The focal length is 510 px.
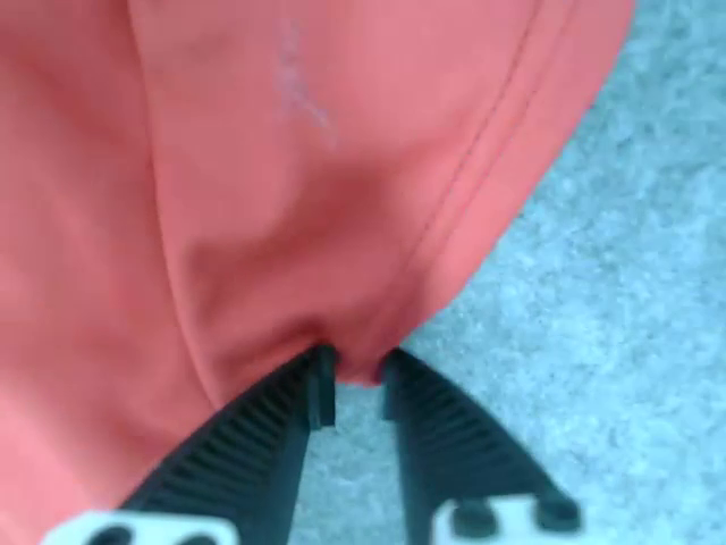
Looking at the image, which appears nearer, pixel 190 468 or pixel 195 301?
pixel 190 468

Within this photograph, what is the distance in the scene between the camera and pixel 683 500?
0.141 meters

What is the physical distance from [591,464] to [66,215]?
0.146 metres

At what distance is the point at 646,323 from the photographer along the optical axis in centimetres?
12.3

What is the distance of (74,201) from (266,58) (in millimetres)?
55

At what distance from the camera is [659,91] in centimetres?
10.7

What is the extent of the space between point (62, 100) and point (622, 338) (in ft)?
0.455

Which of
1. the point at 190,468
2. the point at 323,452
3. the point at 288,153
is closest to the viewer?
the point at 190,468

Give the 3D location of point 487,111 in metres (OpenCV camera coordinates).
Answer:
(0.025, -0.033, 0.103)

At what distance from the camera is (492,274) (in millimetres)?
122

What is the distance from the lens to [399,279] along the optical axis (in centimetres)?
11.4

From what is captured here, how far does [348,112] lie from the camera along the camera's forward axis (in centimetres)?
10.6

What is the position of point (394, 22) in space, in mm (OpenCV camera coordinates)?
(6, -49, 100)

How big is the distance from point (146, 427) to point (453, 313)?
86 millimetres

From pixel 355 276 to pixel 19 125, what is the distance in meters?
0.080

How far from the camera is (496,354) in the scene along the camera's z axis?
0.129m

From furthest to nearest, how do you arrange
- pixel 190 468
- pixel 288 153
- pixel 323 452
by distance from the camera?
pixel 323 452 > pixel 288 153 > pixel 190 468

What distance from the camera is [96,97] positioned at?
4.35 inches

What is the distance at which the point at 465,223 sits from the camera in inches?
4.34

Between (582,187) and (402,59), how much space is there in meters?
0.049

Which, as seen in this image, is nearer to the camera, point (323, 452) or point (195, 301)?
point (195, 301)

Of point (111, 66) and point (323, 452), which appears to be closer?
point (111, 66)

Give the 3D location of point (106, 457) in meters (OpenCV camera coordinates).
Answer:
(-0.069, 0.049, 0.138)
